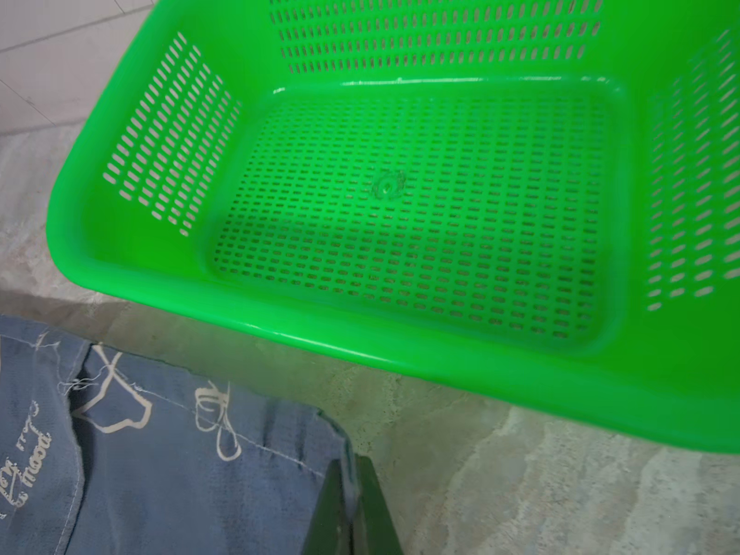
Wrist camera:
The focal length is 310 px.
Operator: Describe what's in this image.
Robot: An empty green plastic basket with slotted sides sits on a grey marbled floor, with a blue printed cloth beside it and dark gripper tips at the bottom edge.
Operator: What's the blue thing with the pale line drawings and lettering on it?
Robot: It's a piece of blue fabric, possibly a garment or a cloth.
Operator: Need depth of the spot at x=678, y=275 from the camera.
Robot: It's 15.8 centimetres away.
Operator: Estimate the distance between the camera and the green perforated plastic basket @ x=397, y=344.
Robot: Maybe 11.3 centimetres.
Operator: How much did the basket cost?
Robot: Can't tell from a photo.
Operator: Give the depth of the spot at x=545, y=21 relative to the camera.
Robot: I'd say 22.2 centimetres.
